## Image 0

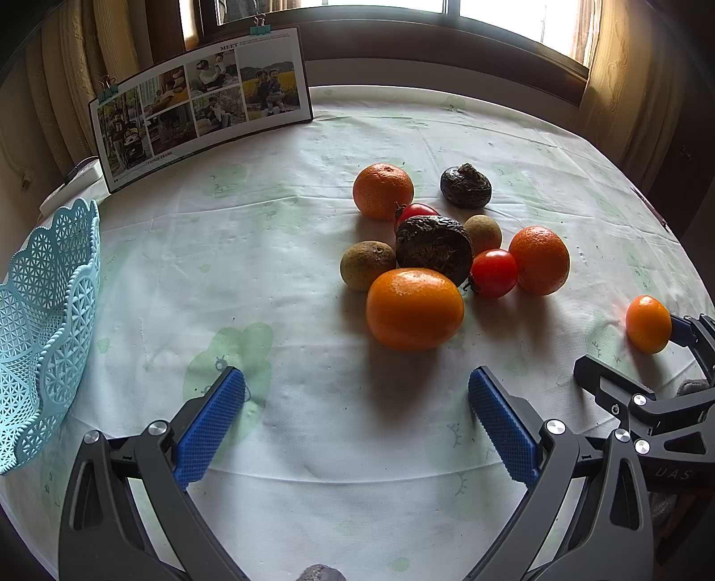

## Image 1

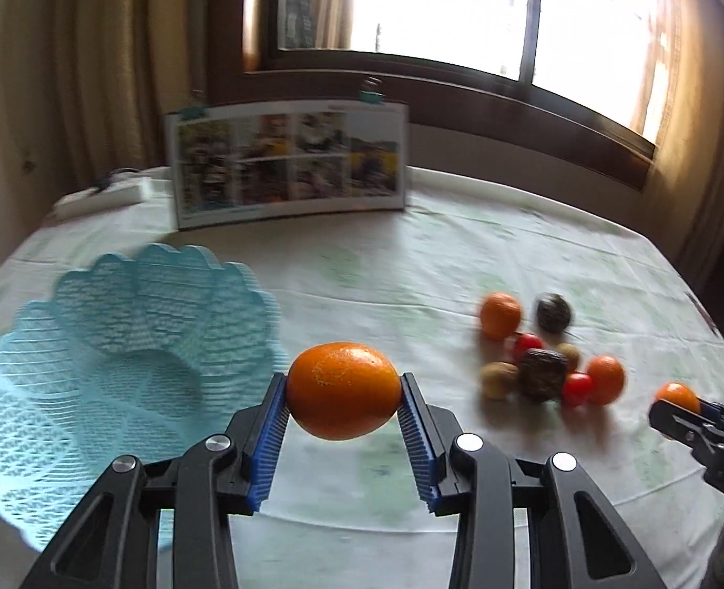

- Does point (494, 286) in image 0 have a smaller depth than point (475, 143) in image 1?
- Yes
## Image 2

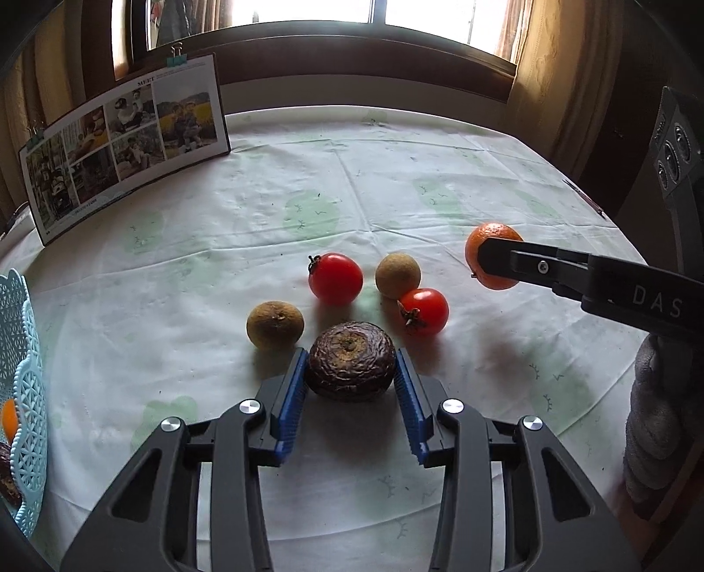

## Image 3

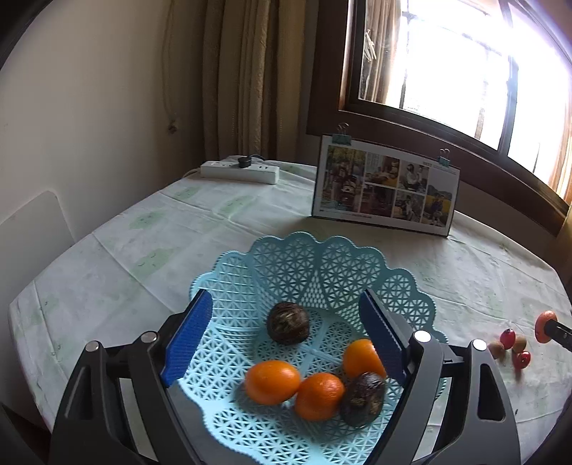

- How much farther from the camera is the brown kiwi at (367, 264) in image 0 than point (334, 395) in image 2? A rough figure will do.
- 23 mm
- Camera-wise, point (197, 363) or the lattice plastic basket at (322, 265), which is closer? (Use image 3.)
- Point (197, 363)
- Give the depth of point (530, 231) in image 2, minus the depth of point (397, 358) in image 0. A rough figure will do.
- 102 mm
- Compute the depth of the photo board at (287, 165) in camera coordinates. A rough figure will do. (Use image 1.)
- About 344 mm
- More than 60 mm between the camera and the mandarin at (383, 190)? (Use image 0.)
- Yes
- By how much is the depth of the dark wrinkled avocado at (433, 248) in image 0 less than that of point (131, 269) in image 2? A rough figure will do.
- 39 mm
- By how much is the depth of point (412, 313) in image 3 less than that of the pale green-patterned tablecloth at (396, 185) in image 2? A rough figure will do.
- 70 mm
